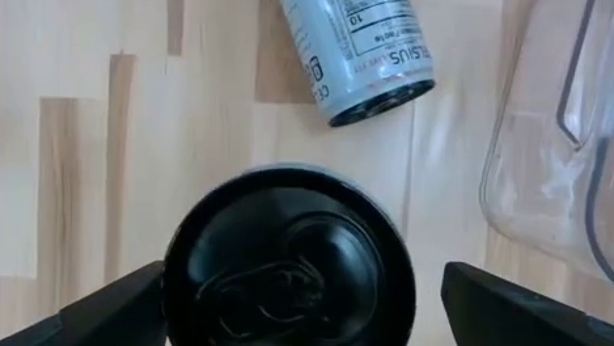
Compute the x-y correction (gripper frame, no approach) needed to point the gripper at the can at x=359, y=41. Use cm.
Go 2.9 cm right and 5.9 cm up.
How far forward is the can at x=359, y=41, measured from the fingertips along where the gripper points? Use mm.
Something like 101 mm.
